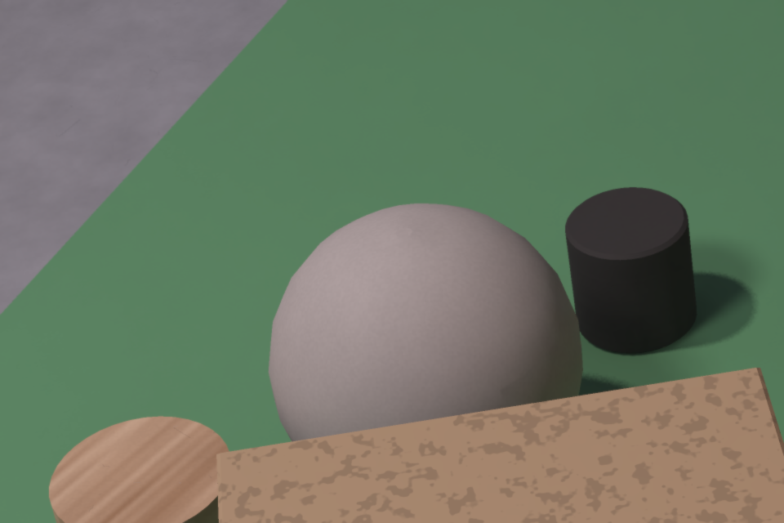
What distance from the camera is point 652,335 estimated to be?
0.610 metres

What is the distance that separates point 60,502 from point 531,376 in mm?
100

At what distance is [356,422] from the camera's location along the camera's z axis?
0.541m

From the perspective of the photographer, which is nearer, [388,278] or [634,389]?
[634,389]

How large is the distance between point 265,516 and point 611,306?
169mm

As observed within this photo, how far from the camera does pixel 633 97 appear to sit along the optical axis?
2.302 feet

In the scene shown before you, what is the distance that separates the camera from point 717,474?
44.9 cm

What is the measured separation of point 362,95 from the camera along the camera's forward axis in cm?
72.2

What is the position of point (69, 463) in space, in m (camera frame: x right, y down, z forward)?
(-0.067, 0.042, 0.560)

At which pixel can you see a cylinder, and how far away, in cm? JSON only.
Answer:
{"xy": [631, 270], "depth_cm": 59.9}

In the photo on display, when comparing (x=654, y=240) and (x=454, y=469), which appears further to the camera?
(x=654, y=240)

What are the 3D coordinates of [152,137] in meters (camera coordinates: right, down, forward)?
(-0.193, -0.100, 2.154)

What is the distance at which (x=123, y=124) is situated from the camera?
7.141 ft

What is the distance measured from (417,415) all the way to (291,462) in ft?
0.239

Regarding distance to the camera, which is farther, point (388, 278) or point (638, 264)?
point (638, 264)

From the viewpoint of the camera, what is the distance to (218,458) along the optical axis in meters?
0.472

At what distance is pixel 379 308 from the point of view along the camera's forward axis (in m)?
0.539

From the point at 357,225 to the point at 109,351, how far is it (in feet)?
0.354
